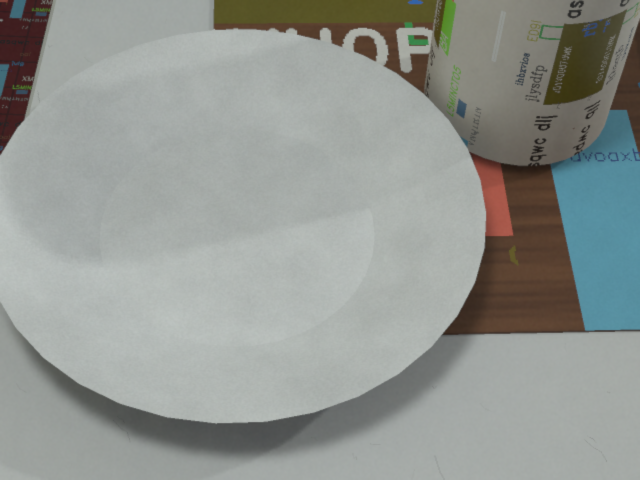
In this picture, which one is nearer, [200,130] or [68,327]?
[68,327]

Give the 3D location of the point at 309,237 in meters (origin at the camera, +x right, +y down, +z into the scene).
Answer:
(-0.004, -0.001, 0.434)

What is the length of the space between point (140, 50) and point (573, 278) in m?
0.186

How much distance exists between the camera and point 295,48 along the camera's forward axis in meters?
0.472

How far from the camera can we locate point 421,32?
1.664ft

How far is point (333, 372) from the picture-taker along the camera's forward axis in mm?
388

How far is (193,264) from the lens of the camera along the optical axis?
0.426m

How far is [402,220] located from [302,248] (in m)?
0.038

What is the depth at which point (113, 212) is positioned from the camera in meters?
0.438

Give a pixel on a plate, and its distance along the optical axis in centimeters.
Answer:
[236,226], 43.6 centimeters

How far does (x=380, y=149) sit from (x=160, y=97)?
8.7 cm

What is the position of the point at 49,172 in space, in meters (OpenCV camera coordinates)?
(-0.098, -0.024, 0.436)

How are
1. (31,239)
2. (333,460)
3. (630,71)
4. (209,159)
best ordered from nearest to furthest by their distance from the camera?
(333,460) → (31,239) → (209,159) → (630,71)

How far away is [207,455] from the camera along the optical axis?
387 millimetres

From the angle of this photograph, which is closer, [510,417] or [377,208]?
[510,417]

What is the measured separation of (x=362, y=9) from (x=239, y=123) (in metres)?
0.088

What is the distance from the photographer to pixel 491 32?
1.349 feet

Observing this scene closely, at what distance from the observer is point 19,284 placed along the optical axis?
40.1 centimetres
